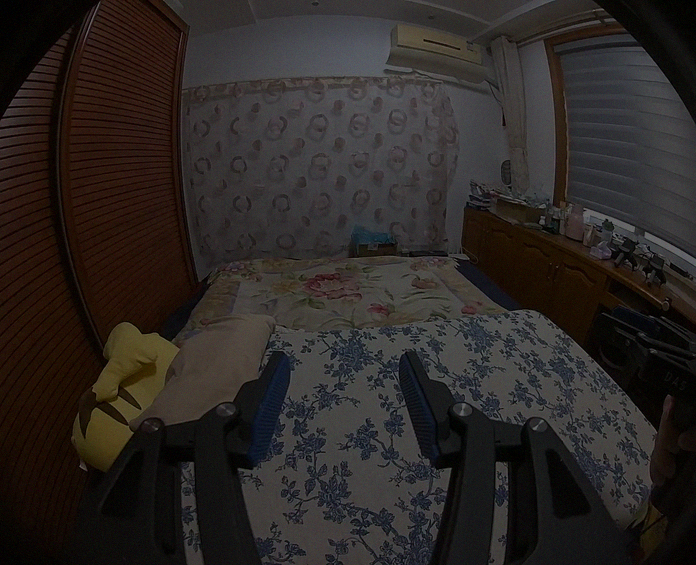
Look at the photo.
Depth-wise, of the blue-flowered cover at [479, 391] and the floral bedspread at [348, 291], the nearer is the blue-flowered cover.
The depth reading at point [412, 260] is 5.0 feet.
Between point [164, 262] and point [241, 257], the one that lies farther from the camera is point [241, 257].
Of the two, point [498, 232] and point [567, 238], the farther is point [498, 232].
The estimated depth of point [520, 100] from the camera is 4.7 feet.
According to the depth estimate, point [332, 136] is 6.0 feet from the camera.
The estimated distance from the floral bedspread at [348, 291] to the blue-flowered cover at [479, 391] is 3.0 feet.
